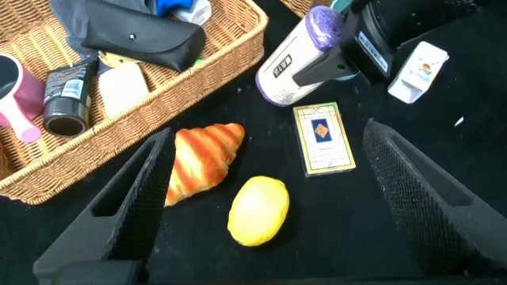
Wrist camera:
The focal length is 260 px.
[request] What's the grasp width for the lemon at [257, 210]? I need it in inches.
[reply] 2.3 in
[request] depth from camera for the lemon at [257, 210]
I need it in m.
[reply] 0.265 m
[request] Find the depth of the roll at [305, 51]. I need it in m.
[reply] 0.254 m
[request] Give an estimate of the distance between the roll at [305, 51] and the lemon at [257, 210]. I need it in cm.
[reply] 16.8 cm
